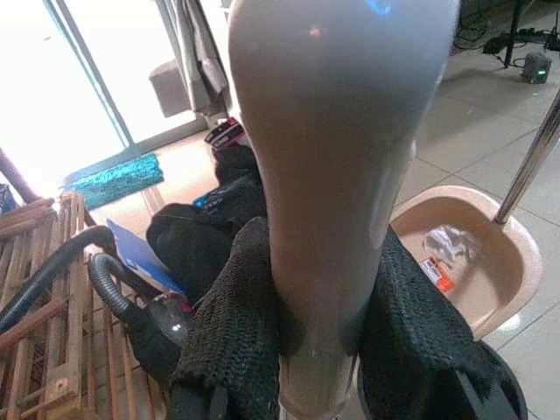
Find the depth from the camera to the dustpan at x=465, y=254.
21.9 in.
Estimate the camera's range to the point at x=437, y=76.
2.6 in.
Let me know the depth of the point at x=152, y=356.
26.3 in.
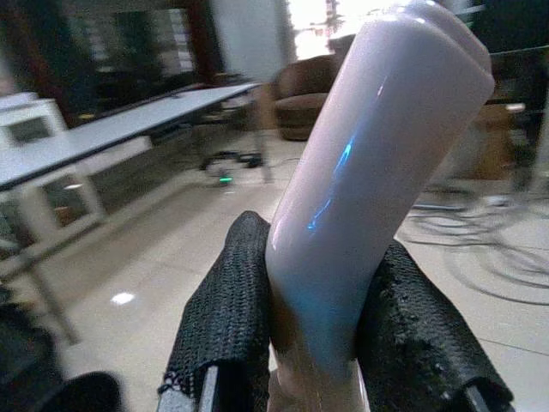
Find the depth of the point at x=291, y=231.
2.8 in.
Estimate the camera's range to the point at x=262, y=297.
2.6 in.
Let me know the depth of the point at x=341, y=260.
2.5 in.
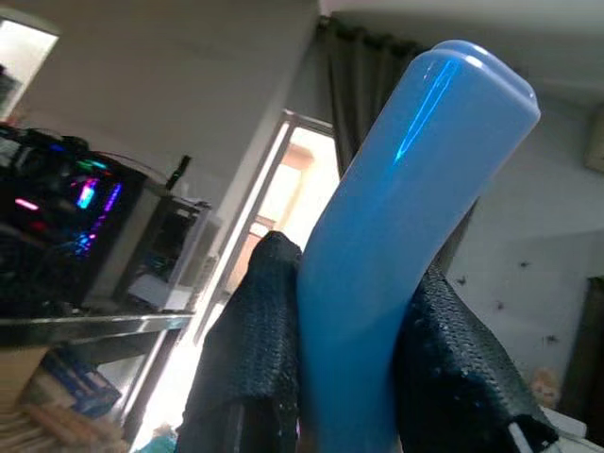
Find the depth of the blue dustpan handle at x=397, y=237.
2.6 in.
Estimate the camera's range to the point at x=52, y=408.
35.8 in.
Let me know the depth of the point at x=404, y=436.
2.6 in.
